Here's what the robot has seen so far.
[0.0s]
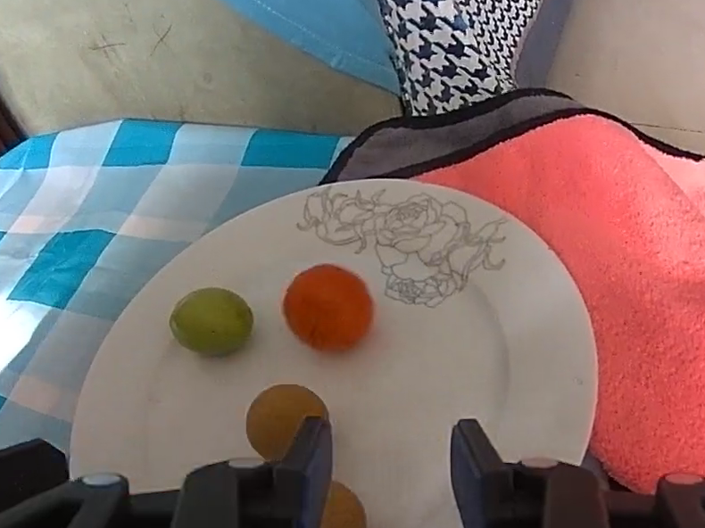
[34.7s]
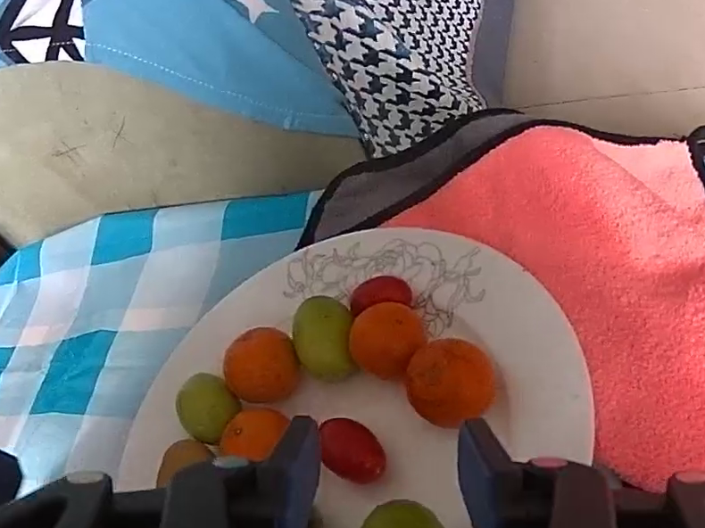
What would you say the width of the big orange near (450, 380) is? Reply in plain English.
The breadth of the big orange near (450, 380) is about 33 mm.
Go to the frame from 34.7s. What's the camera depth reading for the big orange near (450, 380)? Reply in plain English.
In camera coordinates, the big orange near (450, 380) has a depth of 225 mm.
